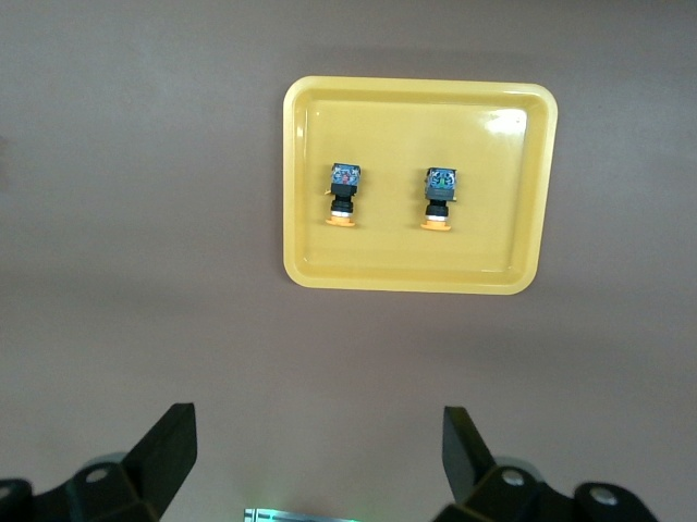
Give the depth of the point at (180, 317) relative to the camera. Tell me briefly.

Somewhere near 23.8 inches.

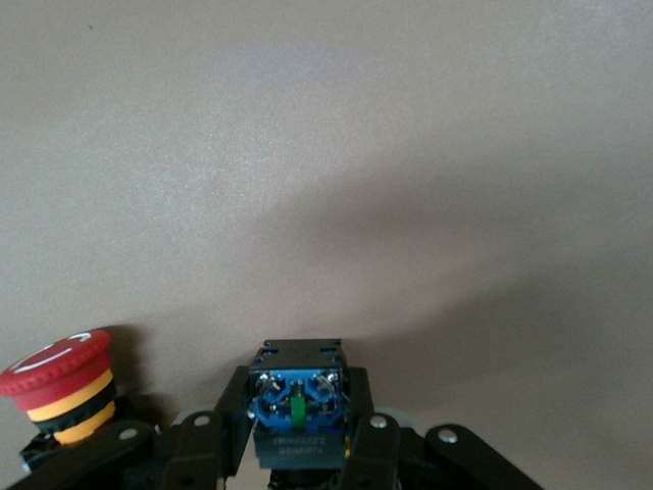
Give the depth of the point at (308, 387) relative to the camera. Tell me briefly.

Somewhere near 5.4 inches.

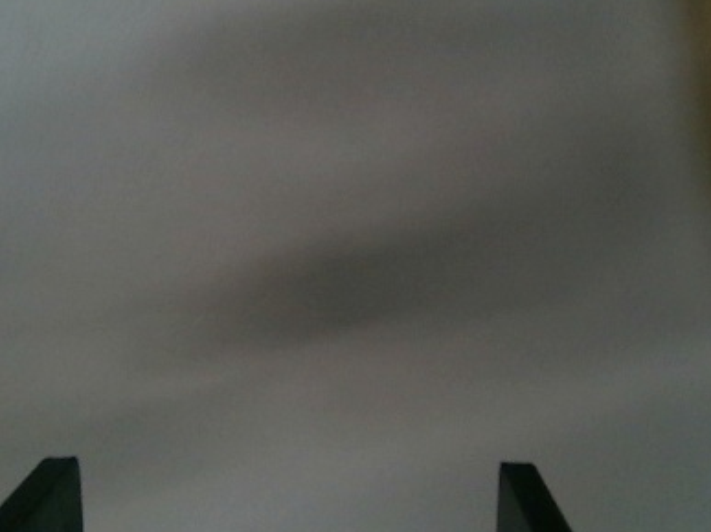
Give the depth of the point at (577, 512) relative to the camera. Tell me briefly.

Somewhere near 11.4 inches.

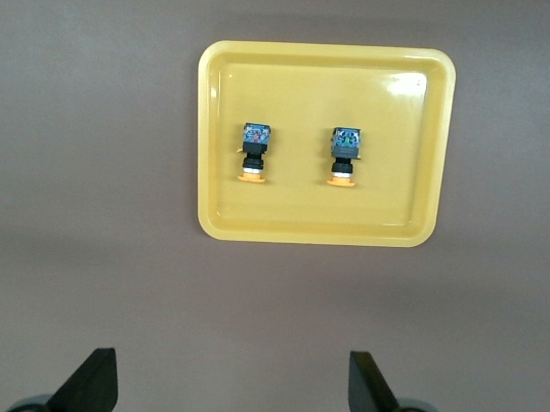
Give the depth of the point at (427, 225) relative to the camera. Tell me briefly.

Somewhere near 22.0 inches.

